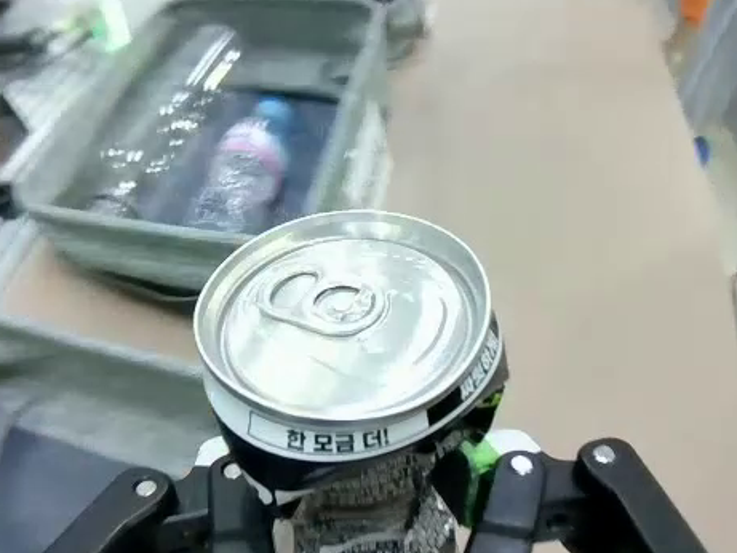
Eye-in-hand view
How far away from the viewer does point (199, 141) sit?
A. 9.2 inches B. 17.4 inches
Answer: B
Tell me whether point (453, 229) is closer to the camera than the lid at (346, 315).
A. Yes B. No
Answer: B
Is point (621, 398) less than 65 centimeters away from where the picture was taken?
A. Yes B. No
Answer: A
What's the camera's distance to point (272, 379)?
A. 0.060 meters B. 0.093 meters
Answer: B
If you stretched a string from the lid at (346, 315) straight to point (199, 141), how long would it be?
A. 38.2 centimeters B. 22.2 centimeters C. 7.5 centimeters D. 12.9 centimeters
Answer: A
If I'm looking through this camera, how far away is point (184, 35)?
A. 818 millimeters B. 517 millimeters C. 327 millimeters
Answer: B
